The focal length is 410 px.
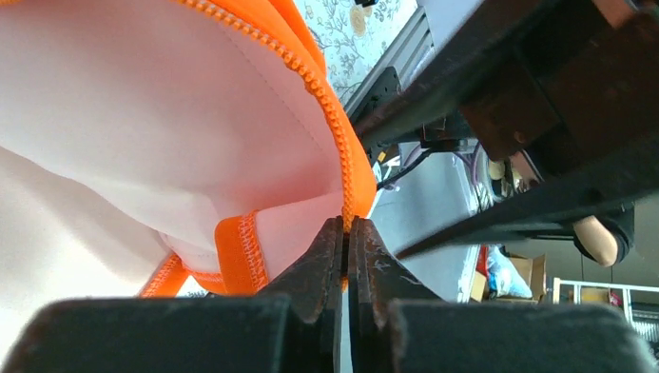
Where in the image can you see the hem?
(239,251)

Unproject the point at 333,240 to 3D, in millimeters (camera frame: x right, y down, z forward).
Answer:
(1, 15, 116)

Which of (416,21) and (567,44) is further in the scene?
(416,21)

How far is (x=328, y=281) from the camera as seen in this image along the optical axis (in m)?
0.087

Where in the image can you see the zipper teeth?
[319, 96]

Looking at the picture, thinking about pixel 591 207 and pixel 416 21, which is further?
pixel 416 21

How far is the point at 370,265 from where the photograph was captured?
0.096m

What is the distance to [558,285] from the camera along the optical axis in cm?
381.3

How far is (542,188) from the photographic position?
14.9cm

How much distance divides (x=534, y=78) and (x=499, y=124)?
2.9 cm

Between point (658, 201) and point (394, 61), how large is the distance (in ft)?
2.351

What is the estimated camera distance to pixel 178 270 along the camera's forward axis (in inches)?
11.35

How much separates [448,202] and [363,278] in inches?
28.76

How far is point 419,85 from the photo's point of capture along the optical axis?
0.556 feet

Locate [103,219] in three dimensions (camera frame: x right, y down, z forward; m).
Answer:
(-0.132, 0.019, 0.248)

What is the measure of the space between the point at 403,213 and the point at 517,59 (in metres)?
0.451

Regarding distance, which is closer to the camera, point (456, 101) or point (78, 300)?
point (78, 300)

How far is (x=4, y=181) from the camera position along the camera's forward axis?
208 millimetres

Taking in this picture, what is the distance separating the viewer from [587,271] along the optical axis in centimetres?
371.8
